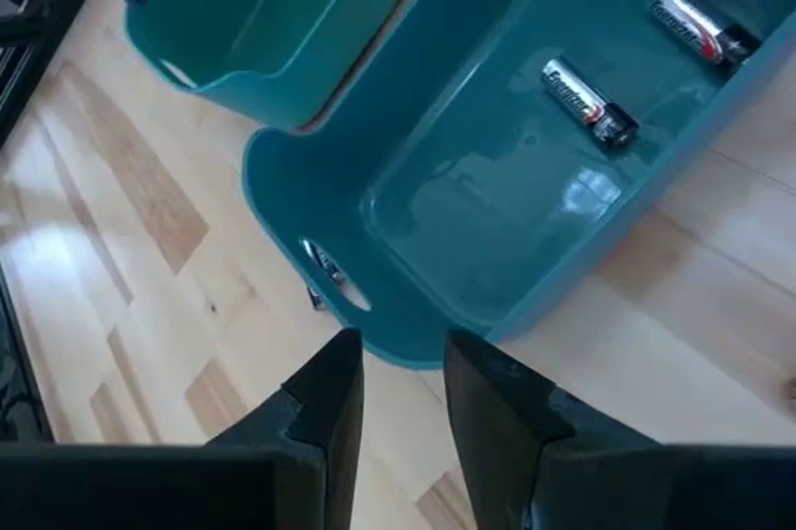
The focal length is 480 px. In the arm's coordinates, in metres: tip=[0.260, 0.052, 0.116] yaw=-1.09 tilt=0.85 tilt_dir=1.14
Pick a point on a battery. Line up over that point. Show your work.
Battery: at (611, 125)
Where the gripper would land: (540, 374)
Gap right in the picture ≈ 0.042 m
Gap up in the picture ≈ 0.099 m
Picture right, in the arm's axes = (cos(yaw), sin(yaw)) = (cos(-1.09), sin(-1.09)) = (0.462, -0.887)
Picture up, in the arm's axes = (-sin(yaw), cos(yaw)) = (0.887, 0.462)
Move = gap right · picture right + gap up · picture up = 0.042 · (0.462, -0.887) + 0.099 · (0.887, 0.462) = (0.107, 0.008) m
Goal = tip + move = (0.260, 0.052) + (0.107, 0.008) = (0.367, 0.060) m
Distance to move = √(0.107² + 0.008²) = 0.107 m
Lined up before moving (within 0.02 m)? 0.107 ≥ 0.02, so no
